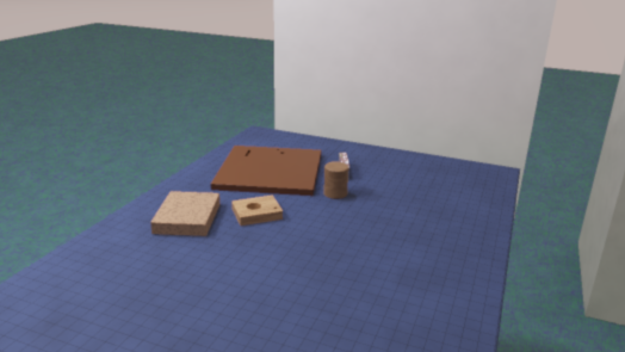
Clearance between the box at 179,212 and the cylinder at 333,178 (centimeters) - 17 cm
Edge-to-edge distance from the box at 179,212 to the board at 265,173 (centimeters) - 5 cm
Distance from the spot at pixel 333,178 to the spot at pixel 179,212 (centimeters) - 25 cm
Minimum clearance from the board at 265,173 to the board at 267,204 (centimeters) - 3 cm
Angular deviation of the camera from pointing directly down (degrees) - 65 degrees
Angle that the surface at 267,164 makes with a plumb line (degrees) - 90 degrees
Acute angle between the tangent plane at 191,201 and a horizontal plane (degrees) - 0 degrees
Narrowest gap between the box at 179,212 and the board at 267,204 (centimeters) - 2 cm
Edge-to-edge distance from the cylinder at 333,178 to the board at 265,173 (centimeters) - 2 cm
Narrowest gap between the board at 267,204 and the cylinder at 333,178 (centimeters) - 9 cm
